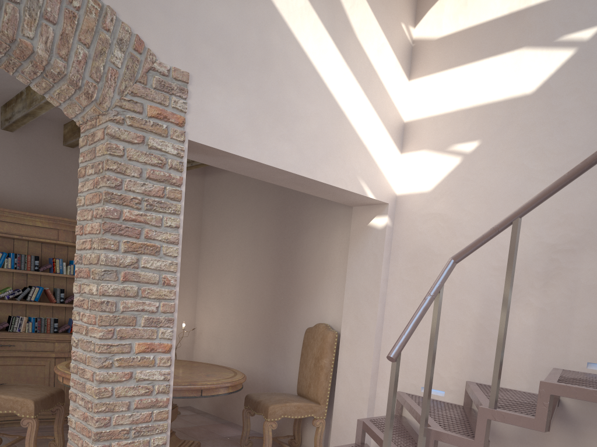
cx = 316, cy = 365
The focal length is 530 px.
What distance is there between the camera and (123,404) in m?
2.88

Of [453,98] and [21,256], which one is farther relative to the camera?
[21,256]

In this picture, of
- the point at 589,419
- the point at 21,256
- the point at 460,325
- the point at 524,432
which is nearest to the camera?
the point at 589,419

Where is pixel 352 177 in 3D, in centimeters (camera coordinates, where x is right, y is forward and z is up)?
(26, 386, 137)

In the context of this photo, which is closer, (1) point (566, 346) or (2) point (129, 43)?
(2) point (129, 43)

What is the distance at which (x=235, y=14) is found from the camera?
302 centimetres

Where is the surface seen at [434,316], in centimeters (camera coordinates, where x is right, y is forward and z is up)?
(63, 282, 26)

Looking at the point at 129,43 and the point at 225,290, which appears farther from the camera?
the point at 225,290

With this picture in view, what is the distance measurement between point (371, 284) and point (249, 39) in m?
1.94

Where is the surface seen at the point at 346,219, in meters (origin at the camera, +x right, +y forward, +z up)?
(0.26, 4.63, 1.27)

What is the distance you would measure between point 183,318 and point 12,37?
413cm

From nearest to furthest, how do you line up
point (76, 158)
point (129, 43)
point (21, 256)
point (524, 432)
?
1. point (129, 43)
2. point (524, 432)
3. point (21, 256)
4. point (76, 158)

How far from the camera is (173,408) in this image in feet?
14.8

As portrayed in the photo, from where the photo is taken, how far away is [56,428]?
14.0 feet

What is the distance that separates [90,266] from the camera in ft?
9.27

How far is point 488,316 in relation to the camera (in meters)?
3.68

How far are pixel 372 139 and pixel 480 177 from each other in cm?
85

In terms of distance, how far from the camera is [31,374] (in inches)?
197

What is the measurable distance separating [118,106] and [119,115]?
0.04 metres

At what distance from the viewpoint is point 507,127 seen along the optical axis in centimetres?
356

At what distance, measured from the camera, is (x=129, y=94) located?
268cm

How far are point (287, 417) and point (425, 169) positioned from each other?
225 centimetres

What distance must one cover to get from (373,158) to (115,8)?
6.58 feet
